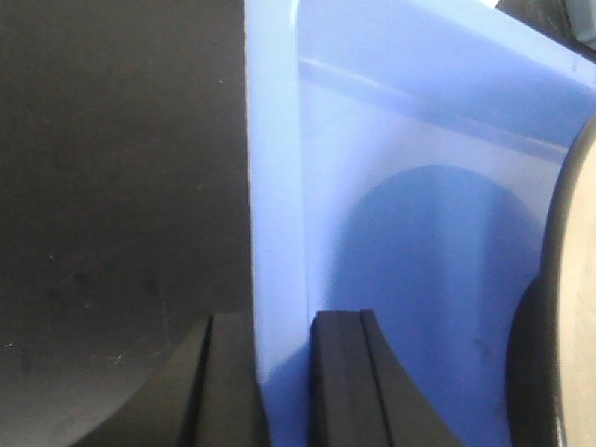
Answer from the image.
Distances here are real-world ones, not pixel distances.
Straight-line distance, point column 8, row 107 to point column 282, row 392: 0.36 m.
Comparing point column 430, row 413 and point column 81, row 174, the smaller distance from the camera belongs to point column 430, row 413.
The depth of point column 158, row 289 is 0.40 m.
Of point column 8, row 107 and point column 138, row 42, the one nearer the lens is point column 8, row 107.
